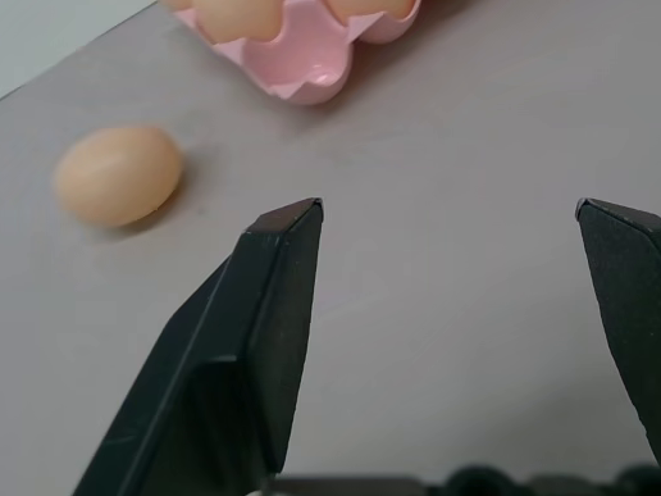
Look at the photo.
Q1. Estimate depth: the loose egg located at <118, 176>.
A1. 19.4 cm.

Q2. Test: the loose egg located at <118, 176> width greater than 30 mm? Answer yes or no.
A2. Yes.

